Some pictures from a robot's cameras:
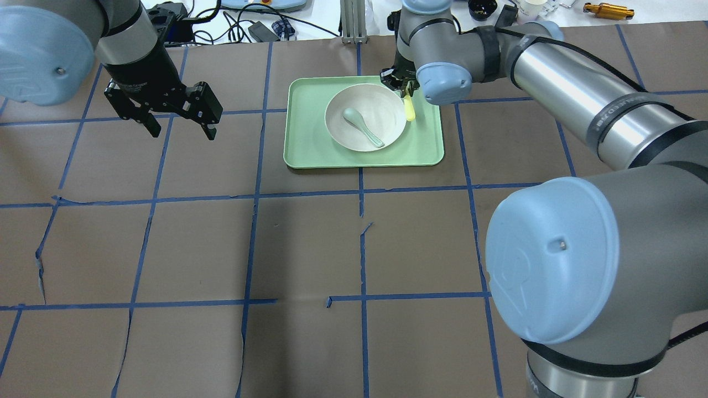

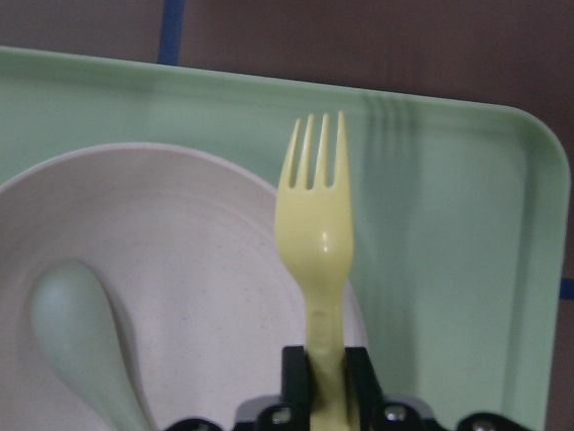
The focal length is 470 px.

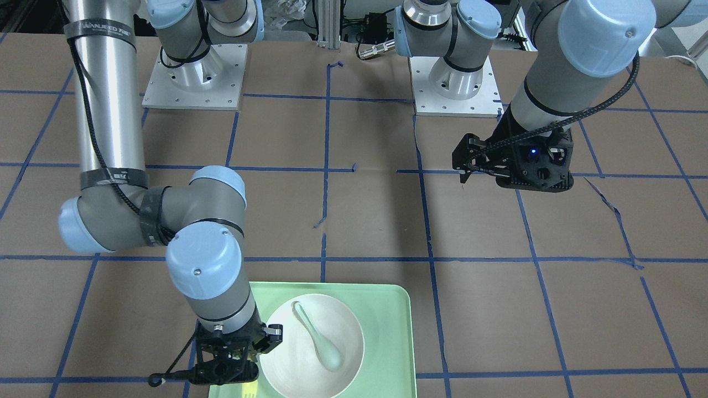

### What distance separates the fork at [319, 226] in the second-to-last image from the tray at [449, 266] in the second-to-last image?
0.093m.

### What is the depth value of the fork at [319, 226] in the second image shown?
0.168m.

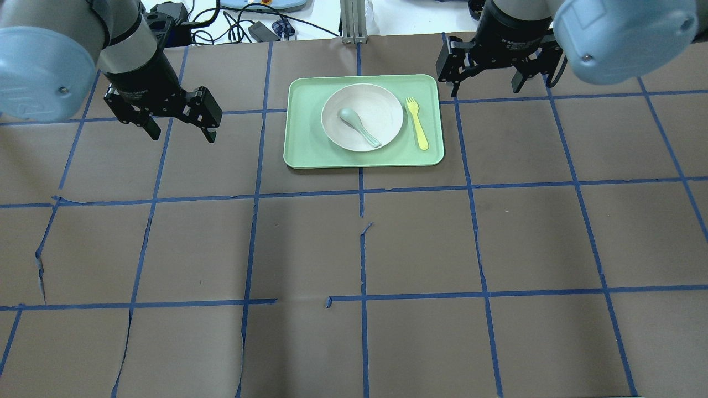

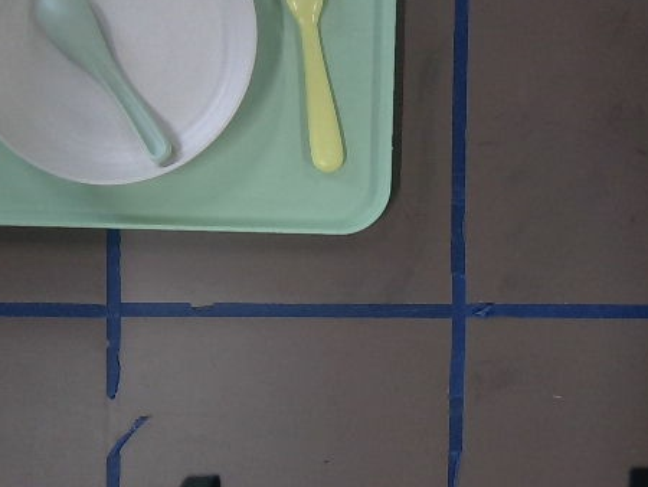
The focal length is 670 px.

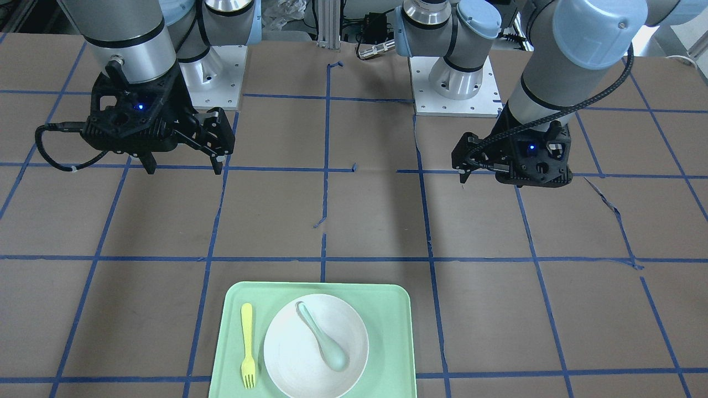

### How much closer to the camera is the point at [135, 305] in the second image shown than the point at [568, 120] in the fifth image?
0.235m.

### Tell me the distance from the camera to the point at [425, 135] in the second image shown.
0.230m.

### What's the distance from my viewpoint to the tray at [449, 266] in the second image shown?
0.228m.

